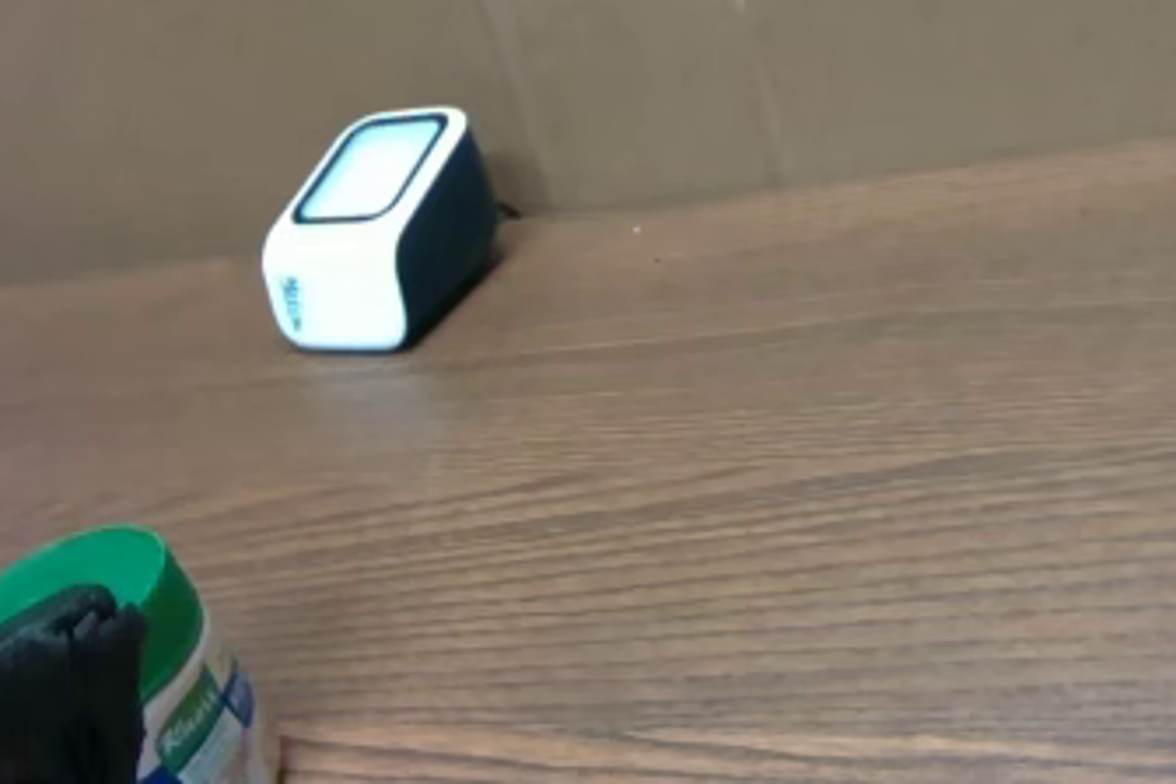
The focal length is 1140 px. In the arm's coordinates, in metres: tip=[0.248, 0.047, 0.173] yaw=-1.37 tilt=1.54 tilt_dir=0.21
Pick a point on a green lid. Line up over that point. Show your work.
Green lid: at (120, 558)
Spot straight below the gripper: below the image
Gap right in the image ≈ -0.201 m
Gap up in the image ≈ 0.171 m
Image right, in the arm's axes = (cos(yaw), sin(yaw)) = (cos(-1.37), sin(-1.37)) = (0.199, -0.980)
Image up, in the arm's axes = (-sin(yaw), cos(yaw)) = (0.980, 0.199)
Move = gap right × image right + gap up × image up = -0.201 × (0.199, -0.980) + 0.171 × (0.980, 0.199) = (0.128, 0.231) m
New position = tip + move = (0.248, 0.047) + (0.128, 0.231) = (0.376, 0.278) m
Distance to move = √(0.128² + 0.231²) = 0.264 m
Already lined up (within 0.02 m)? 0.264 ≥ 0.02, so no
